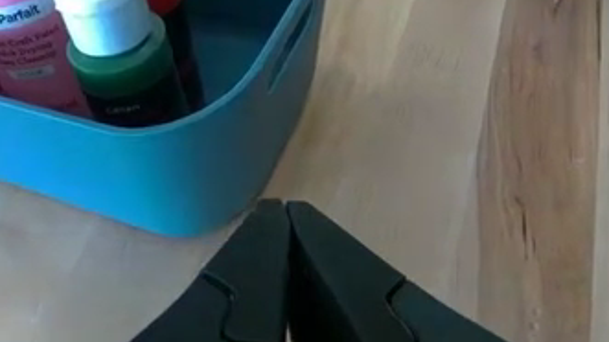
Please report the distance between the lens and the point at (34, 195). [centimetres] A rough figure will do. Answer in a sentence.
The point at (34, 195) sits 25 cm from the camera.
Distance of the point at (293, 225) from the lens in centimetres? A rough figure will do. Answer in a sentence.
The distance from the camera to the point at (293, 225) is 9 cm.
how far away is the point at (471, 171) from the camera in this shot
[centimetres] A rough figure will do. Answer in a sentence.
The camera depth at the point at (471, 171) is 25 cm.
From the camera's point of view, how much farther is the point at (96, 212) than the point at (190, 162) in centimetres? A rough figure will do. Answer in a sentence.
The point at (96, 212) is farther from the camera than the point at (190, 162) by 6 cm.
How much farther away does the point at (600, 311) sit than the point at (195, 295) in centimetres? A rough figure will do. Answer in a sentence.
Relative to the camera, the point at (600, 311) is deeper than the point at (195, 295) by 14 cm.
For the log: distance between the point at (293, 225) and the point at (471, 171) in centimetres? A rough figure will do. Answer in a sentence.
The estimated distance from the point at (471, 171) to the point at (293, 225) is 17 cm.
